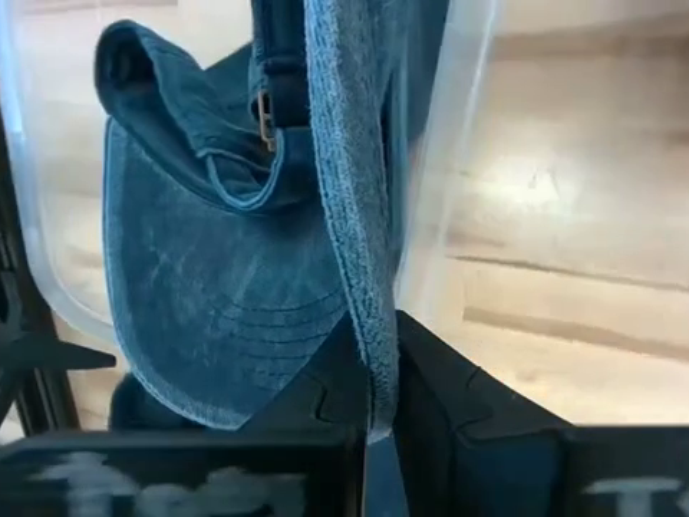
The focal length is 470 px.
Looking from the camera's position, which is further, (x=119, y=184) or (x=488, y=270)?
(x=488, y=270)

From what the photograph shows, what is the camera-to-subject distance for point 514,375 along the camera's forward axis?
1.040 feet

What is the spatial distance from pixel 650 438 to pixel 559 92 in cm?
25.4

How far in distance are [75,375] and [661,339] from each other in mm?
537

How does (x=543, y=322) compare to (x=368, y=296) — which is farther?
(x=543, y=322)

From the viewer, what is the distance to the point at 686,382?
0.912ft

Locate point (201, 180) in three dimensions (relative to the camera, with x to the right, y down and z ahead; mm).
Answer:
(-49, -27, 160)

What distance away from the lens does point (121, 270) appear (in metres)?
0.164

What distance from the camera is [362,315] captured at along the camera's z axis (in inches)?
3.33

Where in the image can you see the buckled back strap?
(266, 106)

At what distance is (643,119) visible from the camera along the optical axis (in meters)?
0.240

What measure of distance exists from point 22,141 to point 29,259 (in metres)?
0.112

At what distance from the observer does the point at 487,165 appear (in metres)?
0.276

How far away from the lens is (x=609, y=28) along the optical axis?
23.2cm

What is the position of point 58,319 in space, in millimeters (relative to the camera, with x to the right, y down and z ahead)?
(-295, 63, 477)

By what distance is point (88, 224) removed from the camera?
0.413 m

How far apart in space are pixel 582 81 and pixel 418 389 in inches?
9.14
